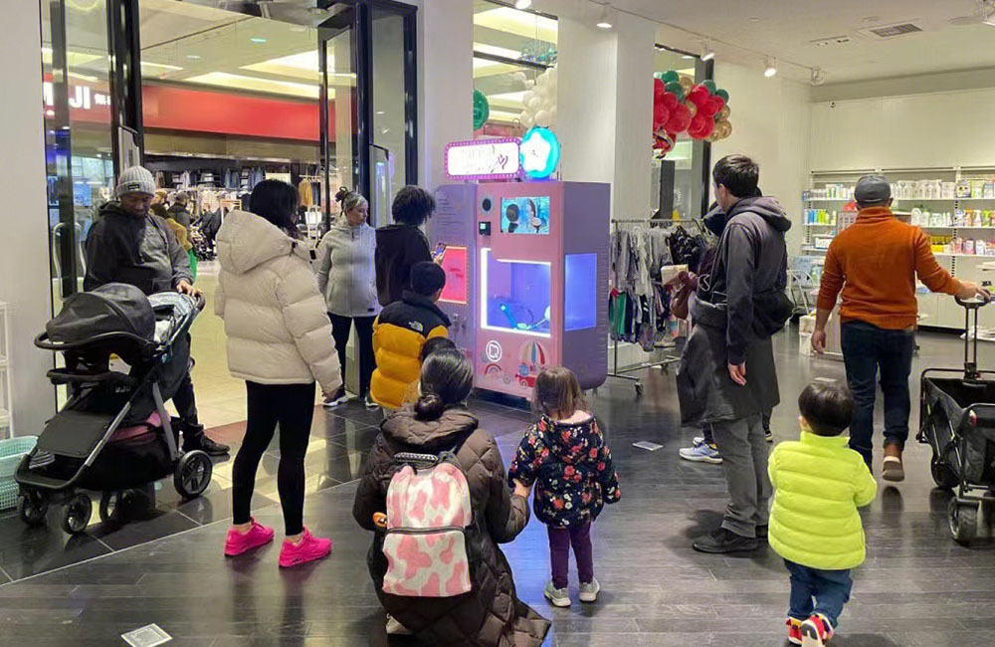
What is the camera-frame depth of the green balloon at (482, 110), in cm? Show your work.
Edges: (476, 88), (476, 131)
Actual size across the line of sight ≈ 40.0 cm
Size in pixels = 131 - 88 = 43 px
Focal length ≈ 790 px
Depth = focal length · actual size / size in pixels = 790 · 40.0 / 43 = 734.9 cm
